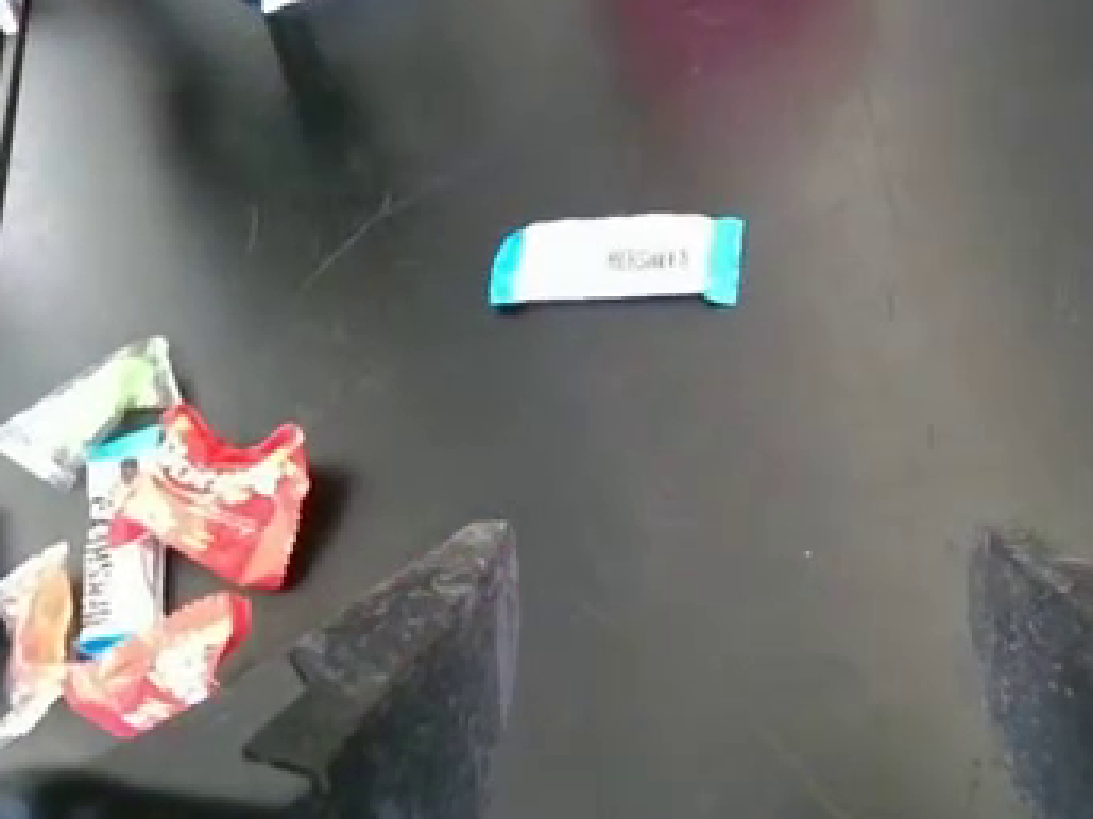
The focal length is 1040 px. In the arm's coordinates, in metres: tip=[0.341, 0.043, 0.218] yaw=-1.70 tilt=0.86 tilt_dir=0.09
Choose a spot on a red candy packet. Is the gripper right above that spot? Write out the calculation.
Red candy packet: at (218, 492)
Where the gripper would land: (860, 803)
Offset right in the image ≈ -0.211 m
Offset up in the image ≈ 0.104 m
Image right, in the arm's axes = (cos(yaw), sin(yaw)) = (cos(-1.70), sin(-1.70)) = (-0.129, -0.992)
Image up, in the arm's axes = (-sin(yaw), cos(yaw)) = (0.992, -0.129)
Move = offset right × image right + offset up × image up = -0.211 × (-0.129, -0.992) + 0.104 × (0.992, -0.129) = (0.130, 0.196) m
New position = tip + move = (0.341, 0.043) + (0.130, 0.196) = (0.471, 0.239) m
Distance to move = √(0.130² + 0.196²) = 0.235 m
Lined up (within 0.02 m)? 0.235 ≥ 0.02, so no
